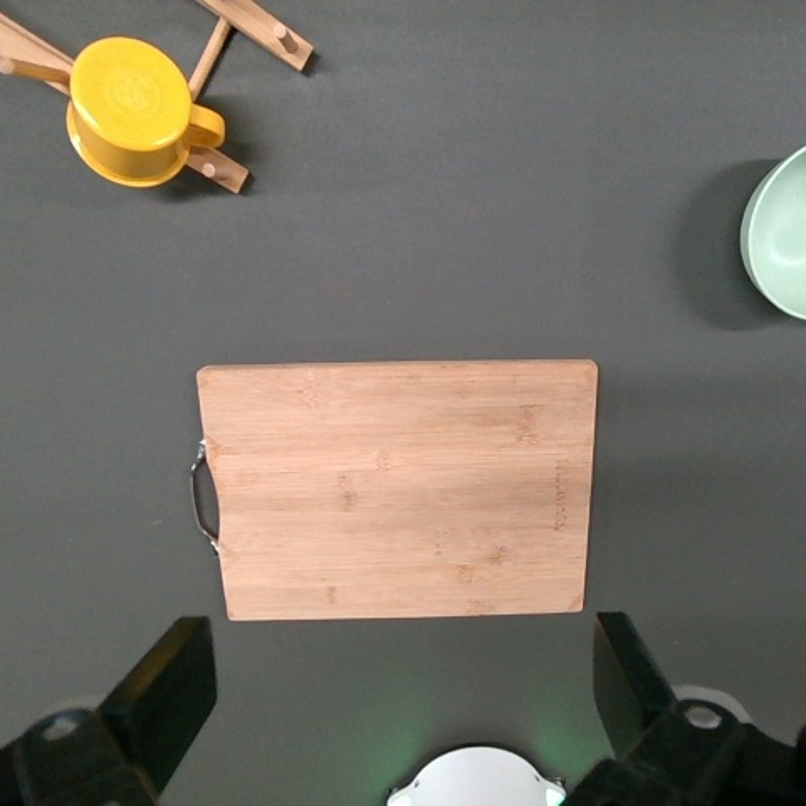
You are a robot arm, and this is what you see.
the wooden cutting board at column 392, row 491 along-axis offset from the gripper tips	401 mm
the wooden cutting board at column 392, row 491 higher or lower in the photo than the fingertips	higher
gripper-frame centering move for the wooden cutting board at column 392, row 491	38 mm to the left / 44 mm down
